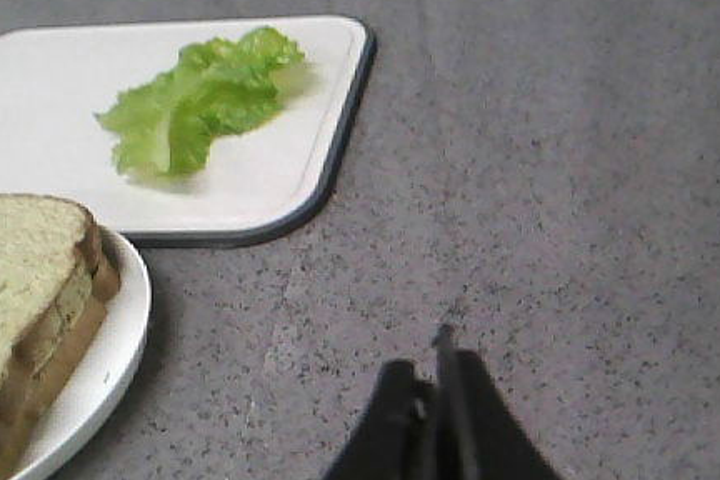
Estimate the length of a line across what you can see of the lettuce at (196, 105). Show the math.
Physical span ≈ 13.7 cm
Edge pixels: (116, 163), (291, 38)
Apparent span = sqrt((291 - 116)^2 + (163 - 38)^2) = 215 px
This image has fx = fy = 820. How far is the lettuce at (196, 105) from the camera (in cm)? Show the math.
Depth = focal length * physical span / apparent span = 820 * 13.7 / 215 = 52.3 cm
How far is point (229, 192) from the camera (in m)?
0.454
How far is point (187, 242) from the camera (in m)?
0.430
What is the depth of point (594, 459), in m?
0.313
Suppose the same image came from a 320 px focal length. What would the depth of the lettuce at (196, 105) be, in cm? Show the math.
Depth = focal length * physical span / apparent span = 320 * 13.7 / 215 = 20.4 cm
